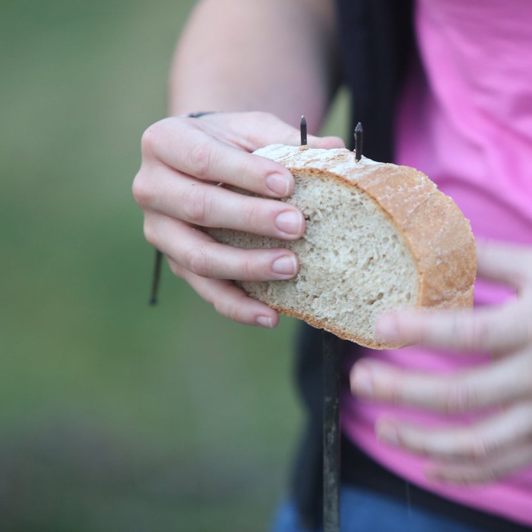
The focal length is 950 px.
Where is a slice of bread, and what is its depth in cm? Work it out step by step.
Position in the image: (365, 243)
Edges: (207, 231), (475, 266)
Apparent size = sqrt((475 - 207)^2 + (266 - 231)^2) = 270 px
Actual size ≈ 12.5 cm
Depth = focal length * actual size / apparent size = 950 * 12.5 / 270 = 44.0 cm
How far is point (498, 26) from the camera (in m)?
0.522
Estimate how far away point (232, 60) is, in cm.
53.9
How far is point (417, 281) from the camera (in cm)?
42.4
